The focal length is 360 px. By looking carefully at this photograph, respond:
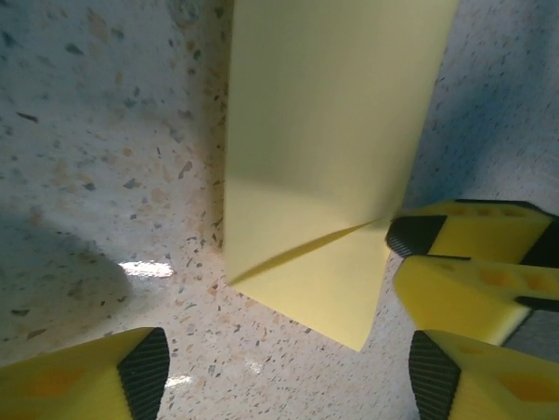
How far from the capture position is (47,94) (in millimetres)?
68

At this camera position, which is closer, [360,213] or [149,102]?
[149,102]

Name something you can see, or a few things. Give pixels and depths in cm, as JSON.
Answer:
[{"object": "sheet", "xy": [330, 129], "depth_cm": 11.5}]

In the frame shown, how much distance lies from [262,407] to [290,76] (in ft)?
0.488

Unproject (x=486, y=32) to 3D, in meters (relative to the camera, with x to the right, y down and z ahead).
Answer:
(0.090, -0.077, 0.155)

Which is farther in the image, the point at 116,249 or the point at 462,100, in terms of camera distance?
the point at 462,100

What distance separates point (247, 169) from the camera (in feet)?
0.341

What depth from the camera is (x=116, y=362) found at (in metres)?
0.071

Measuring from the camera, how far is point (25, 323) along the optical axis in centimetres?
8.3

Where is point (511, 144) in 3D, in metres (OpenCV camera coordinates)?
(0.151, -0.043, 0.232)

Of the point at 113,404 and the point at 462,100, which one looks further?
the point at 462,100

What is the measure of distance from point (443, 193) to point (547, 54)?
0.106m

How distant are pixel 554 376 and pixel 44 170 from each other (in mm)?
105

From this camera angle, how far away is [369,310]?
18.2 centimetres

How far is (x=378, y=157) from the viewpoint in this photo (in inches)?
5.35

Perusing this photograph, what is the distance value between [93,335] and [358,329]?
0.129 meters

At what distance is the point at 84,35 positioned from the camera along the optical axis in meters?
0.067

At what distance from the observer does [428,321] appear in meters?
0.120
